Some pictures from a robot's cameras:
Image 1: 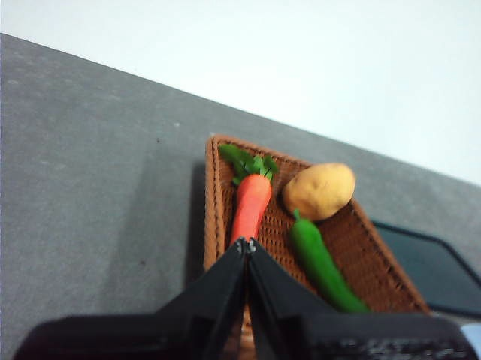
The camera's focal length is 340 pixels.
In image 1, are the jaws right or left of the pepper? Left
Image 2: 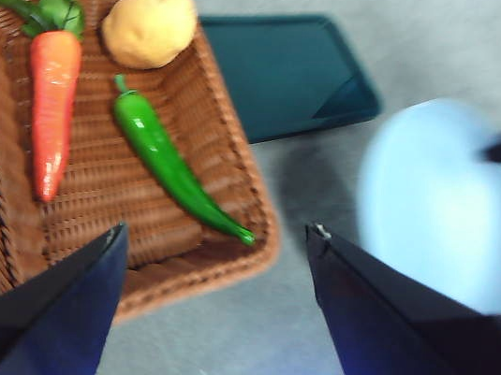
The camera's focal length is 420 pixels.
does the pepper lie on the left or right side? Left
